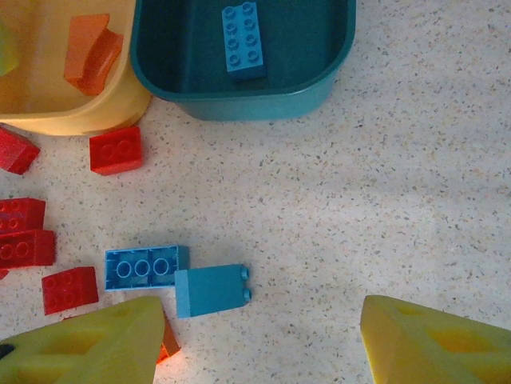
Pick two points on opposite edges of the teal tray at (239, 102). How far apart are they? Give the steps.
Real span ≈ 15.2 cm
Edge pixels: (132, 60), (343, 60)
Span in the image = 343 - 132 = 211 px
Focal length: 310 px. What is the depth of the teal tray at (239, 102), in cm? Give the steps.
Distance = focal length · real span / span in the image = 310 · 15.2 / 211 = 22.3 cm
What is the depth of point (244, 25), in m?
0.266
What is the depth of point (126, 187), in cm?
28.7
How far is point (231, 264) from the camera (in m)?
0.254
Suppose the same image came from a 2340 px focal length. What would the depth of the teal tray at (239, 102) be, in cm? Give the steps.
Distance = focal length · real span / span in the image = 2340 · 15.2 / 211 = 168.6 cm
